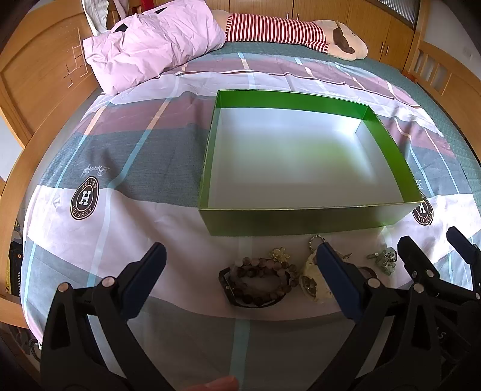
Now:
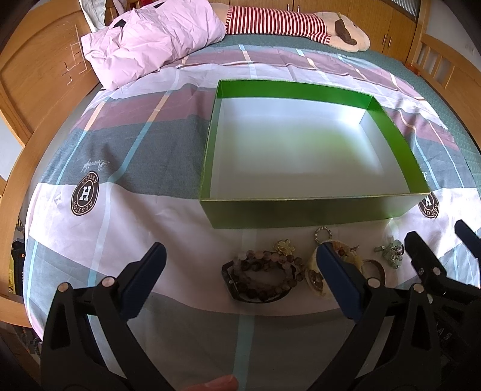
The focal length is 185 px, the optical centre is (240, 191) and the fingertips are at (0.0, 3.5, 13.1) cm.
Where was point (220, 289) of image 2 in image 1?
[216, 295]
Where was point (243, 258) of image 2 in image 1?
[239, 264]
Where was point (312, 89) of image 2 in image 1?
[309, 99]
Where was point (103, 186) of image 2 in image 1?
[103, 191]
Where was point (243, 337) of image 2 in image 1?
[239, 340]
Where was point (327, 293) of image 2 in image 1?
[321, 297]
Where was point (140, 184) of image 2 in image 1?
[140, 191]
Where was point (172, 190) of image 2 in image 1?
[171, 198]
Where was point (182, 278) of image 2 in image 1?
[181, 282]
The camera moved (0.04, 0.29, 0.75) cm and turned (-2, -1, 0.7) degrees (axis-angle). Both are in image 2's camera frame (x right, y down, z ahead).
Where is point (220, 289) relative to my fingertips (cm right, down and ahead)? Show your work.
Match in image 1: (216, 295)
Lens distortion: too large to triangulate
Estimated depth ≈ 17.4 cm
Right of the camera ≈ -2.1 cm
Down from the camera ≈ 10.4 cm
Offset = (right, down, depth) − fingertips = (-2.1, 10.4, 17.4) − (0.0, 3.5, 13.1) = (-2.1, 6.9, 4.3) cm
Between the fingers? no
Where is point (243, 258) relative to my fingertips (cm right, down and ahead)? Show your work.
Match in image 1: (239, 264)
Lens distortion: small
Without the rotation = (239, 264) rotated by (2, 1, -0.7) degrees = (243, 257)
Disparity in y = 257 − 258 = -1 px, too small to triangulate
Estimated depth ≈ 17.0 cm
Right of the camera ≈ 0.3 cm
Down from the camera ≈ 6.5 cm
Offset = (right, down, depth) − fingertips = (0.3, 6.5, 17.0) − (0.0, 3.5, 13.1) = (0.3, 3.0, 3.9) cm
Between the fingers? no
